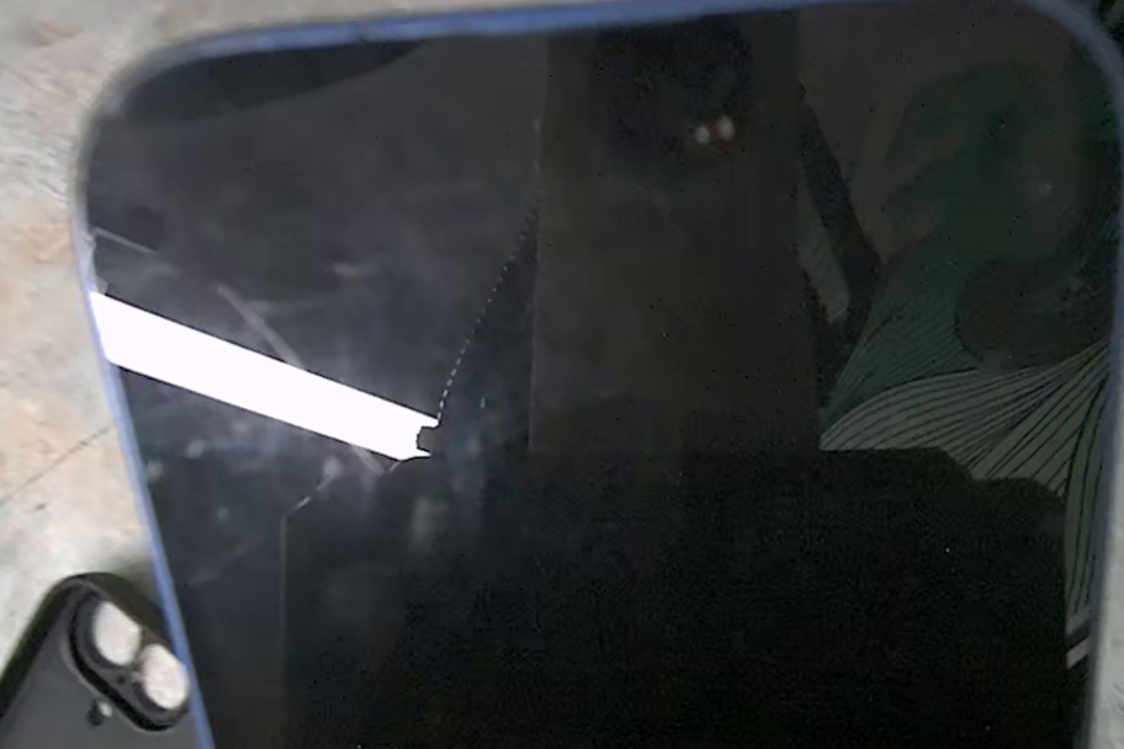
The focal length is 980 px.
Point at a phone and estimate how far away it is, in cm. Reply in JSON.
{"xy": [612, 324], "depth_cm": 6.9}
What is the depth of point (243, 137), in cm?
6.3
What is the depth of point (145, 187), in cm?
6.4
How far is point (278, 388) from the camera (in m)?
0.069
